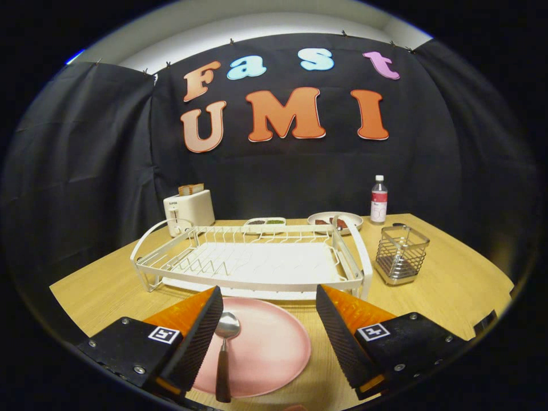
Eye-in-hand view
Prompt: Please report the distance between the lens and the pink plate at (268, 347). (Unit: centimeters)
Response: 15.5 centimeters.

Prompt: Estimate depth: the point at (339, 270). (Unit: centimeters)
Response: 33.5 centimeters.

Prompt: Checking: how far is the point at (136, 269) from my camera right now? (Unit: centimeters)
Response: 25.7 centimeters.

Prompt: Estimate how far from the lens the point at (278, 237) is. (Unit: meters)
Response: 0.542 meters.

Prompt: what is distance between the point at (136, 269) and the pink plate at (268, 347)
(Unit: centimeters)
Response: 27.5 centimeters.

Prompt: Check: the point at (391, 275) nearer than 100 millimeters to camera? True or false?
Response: False.

